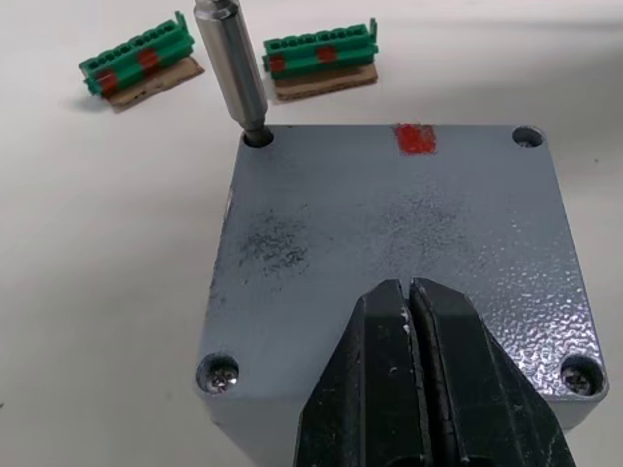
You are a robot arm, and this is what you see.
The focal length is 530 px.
(1) Camera-wise, point <422, 92> or the lid near <398, 264>, which is closer?
Solution: the lid near <398, 264>
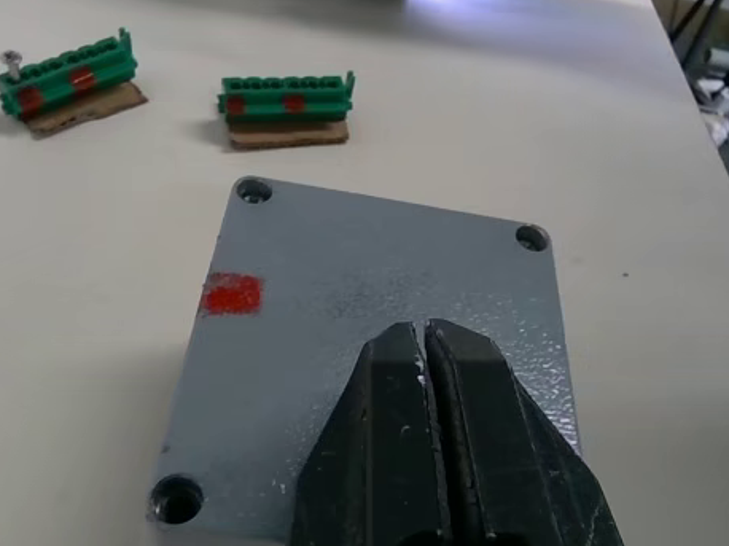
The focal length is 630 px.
(2) Camera-wise, point <643, 37> or point <272, 422>, which is closer?
Solution: point <272, 422>
